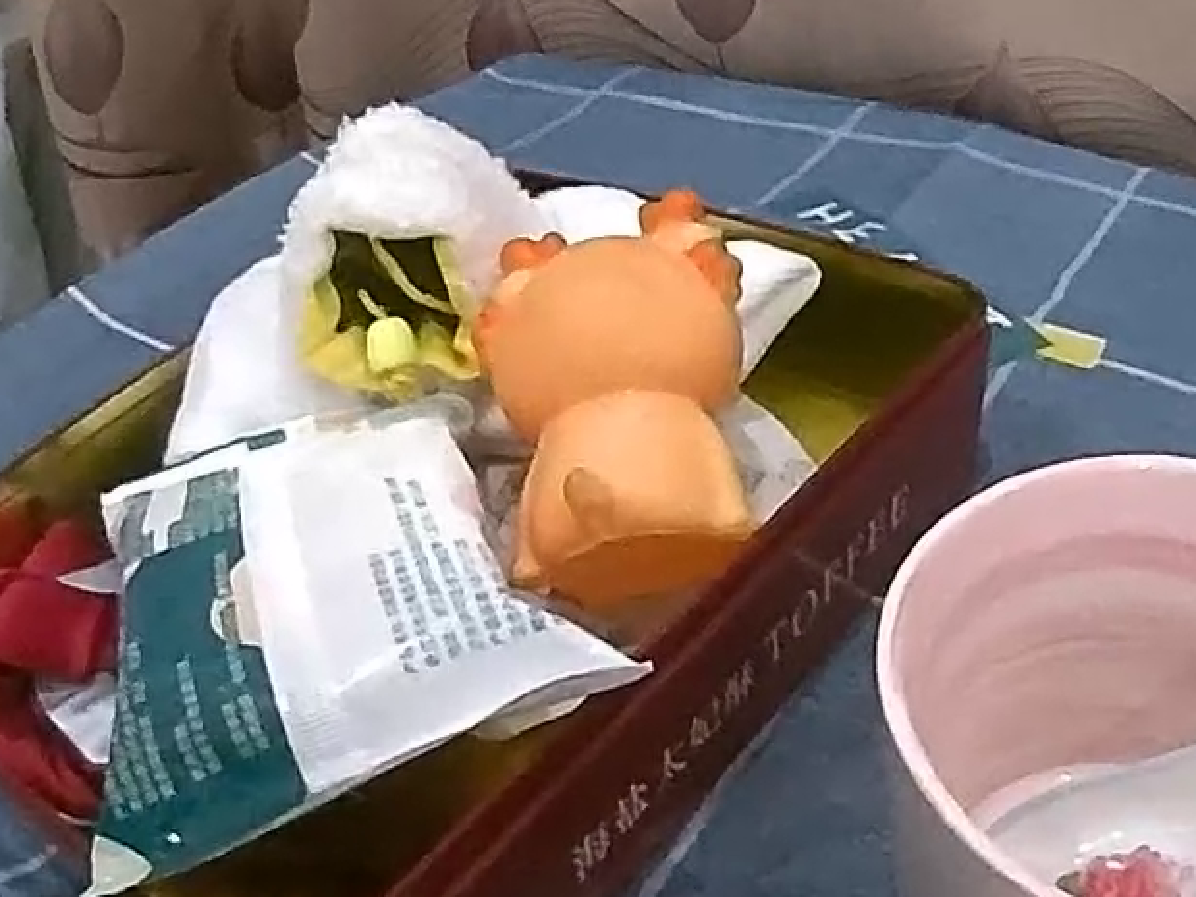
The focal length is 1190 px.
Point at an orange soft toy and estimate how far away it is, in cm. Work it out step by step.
Location: (614, 355)
Endpoints: (512, 422), (736, 386)
Size in pixels = √((736 - 512)² + (422 - 386)²) = 227 px
True size ≈ 4.6 cm
Distance from the camera = focal length × true size / size in pixels = 1190 × 4.6 / 227 = 24.1 cm
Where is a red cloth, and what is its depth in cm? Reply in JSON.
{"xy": [2, 633], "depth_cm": 21.2}
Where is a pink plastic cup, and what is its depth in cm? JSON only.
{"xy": [1106, 608], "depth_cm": 19.9}
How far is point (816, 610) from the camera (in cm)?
25.0
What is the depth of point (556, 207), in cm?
27.5
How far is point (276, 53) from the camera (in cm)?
66.6
